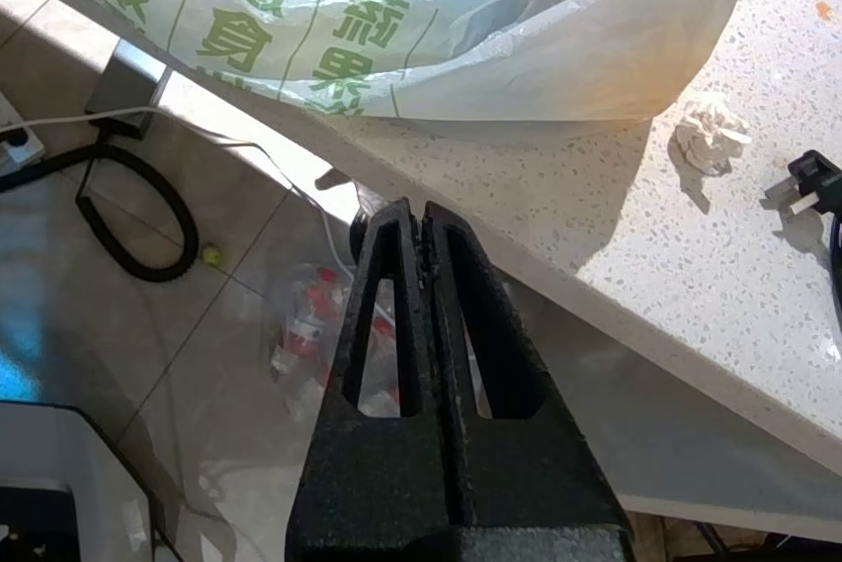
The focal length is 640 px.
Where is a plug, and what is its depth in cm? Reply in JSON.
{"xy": [824, 186], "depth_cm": 36.1}
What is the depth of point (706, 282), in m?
0.361
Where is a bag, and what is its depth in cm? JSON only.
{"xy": [350, 11], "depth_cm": 25.1}
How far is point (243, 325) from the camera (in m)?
1.128
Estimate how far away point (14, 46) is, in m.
1.169
